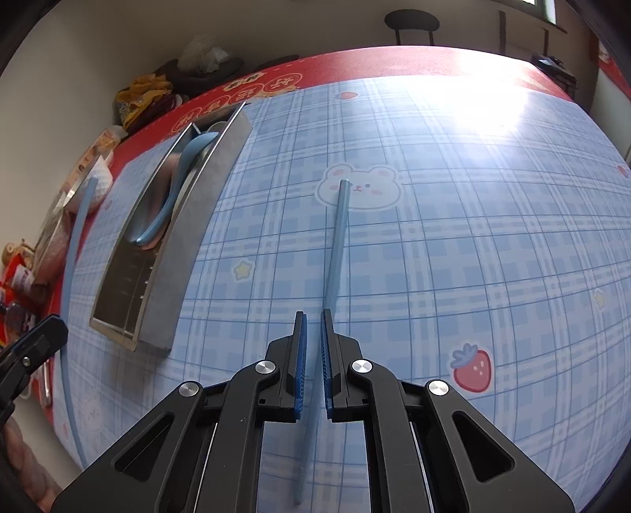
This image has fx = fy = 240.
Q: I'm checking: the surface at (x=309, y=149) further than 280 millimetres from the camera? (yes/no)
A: no
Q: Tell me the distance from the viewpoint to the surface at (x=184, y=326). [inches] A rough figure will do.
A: around 7 inches
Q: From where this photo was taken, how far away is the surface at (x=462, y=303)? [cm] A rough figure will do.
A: around 12 centimetres
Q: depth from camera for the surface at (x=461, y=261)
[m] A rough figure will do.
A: around 0.13 metres
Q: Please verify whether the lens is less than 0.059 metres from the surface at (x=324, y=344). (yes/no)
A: no
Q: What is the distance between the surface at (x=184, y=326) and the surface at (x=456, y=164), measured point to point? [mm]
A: around 255 millimetres
